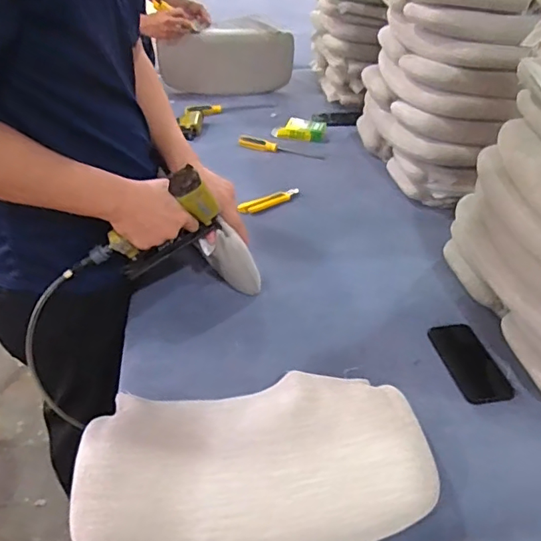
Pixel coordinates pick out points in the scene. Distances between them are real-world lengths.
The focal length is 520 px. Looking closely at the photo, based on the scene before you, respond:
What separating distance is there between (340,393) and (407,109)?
0.75m

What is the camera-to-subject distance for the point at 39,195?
26.88 inches

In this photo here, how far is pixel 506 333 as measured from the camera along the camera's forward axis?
90.2 cm

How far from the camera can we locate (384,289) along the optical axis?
1.01m

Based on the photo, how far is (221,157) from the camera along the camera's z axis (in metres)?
1.40

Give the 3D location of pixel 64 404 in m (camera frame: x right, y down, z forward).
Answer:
(-0.392, 0.255, 0.991)

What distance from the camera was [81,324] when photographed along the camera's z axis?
3.130 ft

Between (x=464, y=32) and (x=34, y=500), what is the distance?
162.0 centimetres

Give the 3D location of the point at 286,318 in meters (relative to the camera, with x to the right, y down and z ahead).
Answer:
(0.030, 0.088, 0.959)

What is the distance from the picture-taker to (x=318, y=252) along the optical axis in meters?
1.10

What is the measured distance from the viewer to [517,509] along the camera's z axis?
0.68 m

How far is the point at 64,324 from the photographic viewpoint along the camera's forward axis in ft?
3.07

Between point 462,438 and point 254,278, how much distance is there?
425 mm

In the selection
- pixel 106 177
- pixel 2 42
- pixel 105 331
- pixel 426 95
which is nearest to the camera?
pixel 2 42

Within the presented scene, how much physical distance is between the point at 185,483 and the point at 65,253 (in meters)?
0.39

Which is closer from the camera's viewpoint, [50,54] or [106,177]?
[50,54]

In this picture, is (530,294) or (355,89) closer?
(530,294)

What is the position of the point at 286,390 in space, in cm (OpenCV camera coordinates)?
(2.3, 17.1, 74.1)

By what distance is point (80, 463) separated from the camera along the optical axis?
2.115 feet

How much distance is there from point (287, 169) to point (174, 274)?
0.53 metres

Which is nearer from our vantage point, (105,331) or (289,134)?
(105,331)

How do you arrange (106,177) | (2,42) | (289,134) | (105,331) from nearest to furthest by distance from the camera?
1. (2,42)
2. (106,177)
3. (105,331)
4. (289,134)

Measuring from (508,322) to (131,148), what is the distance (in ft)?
2.26
